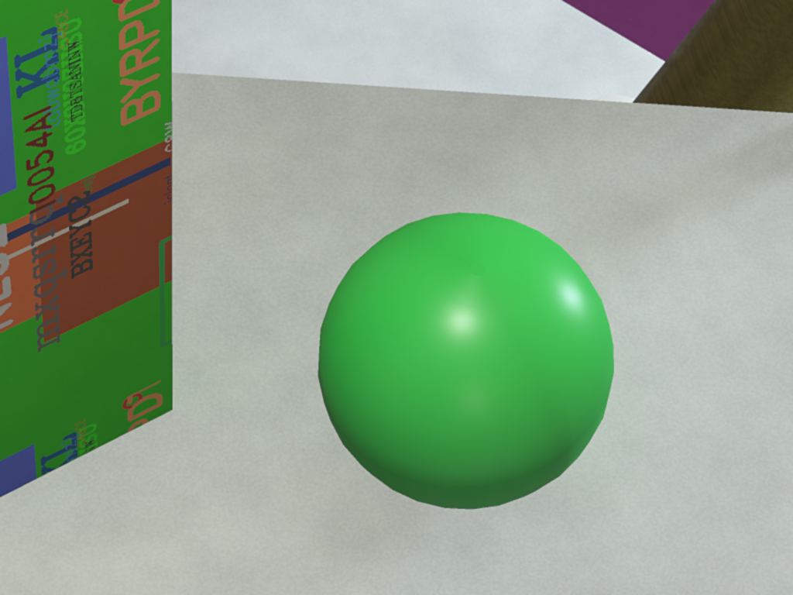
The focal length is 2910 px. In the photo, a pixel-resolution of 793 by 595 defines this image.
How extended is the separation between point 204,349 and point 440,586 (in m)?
0.092

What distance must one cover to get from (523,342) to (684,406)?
0.088m

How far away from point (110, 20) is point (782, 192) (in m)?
0.251

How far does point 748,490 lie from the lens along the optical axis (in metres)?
0.740

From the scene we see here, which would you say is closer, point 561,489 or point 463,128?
point 561,489

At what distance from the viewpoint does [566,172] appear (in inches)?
31.52

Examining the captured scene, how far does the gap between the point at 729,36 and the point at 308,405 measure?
0.793 feet

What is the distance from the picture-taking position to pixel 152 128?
65.1cm

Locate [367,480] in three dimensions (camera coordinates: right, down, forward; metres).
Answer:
(-0.007, 0.046, 0.735)

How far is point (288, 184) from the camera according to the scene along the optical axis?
2.599ft

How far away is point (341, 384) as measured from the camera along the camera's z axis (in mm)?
695

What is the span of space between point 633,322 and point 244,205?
0.110m

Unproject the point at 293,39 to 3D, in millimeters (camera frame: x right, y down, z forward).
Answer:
(-45, -111, 1254)

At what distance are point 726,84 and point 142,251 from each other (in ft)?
0.976

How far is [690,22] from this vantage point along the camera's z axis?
7.933 ft

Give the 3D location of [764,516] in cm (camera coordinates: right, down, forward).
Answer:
(9.3, 5.5, 73.6)

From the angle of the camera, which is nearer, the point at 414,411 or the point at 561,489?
the point at 414,411

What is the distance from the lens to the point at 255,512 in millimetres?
727

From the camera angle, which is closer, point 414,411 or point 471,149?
point 414,411

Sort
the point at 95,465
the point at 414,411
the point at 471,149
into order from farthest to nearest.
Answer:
the point at 471,149 > the point at 95,465 > the point at 414,411

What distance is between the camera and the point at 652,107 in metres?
0.817

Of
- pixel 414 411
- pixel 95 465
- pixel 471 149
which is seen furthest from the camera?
pixel 471 149

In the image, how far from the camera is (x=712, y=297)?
777mm
